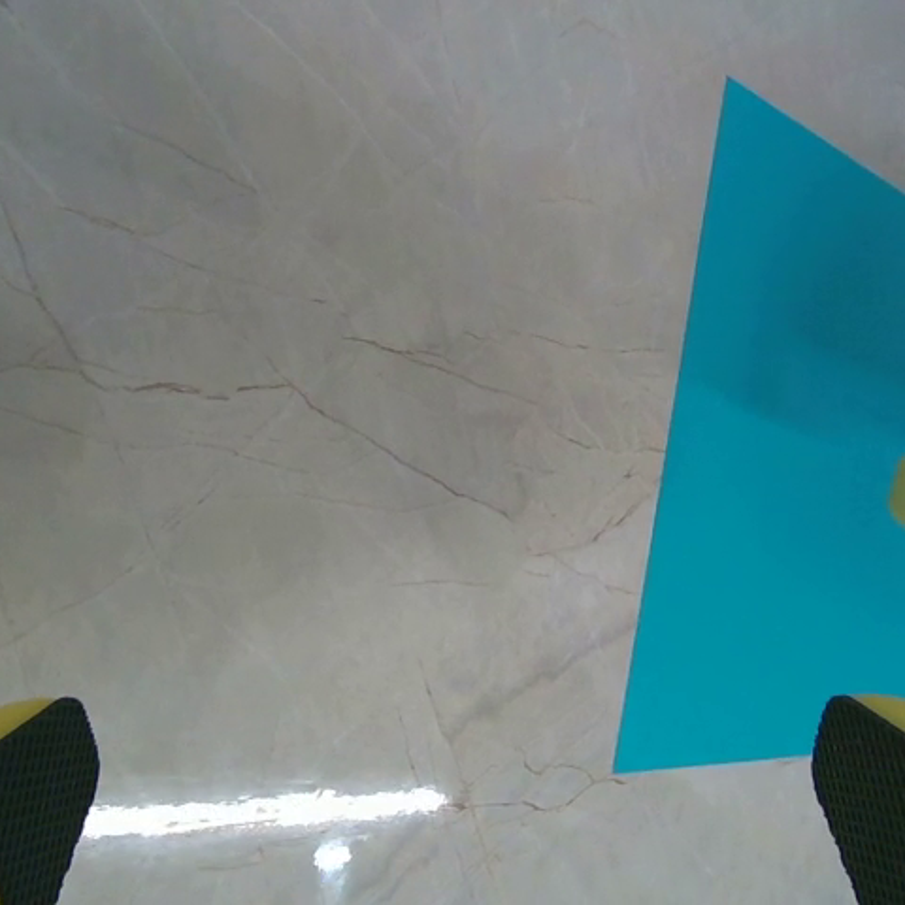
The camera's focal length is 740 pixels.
[INFO] claw alignment to the teal paper @ <853, 329> (m): right 0.131; up 0.005
[INFO] end effector to the teal paper @ <853, 329> axial (m): 0.163
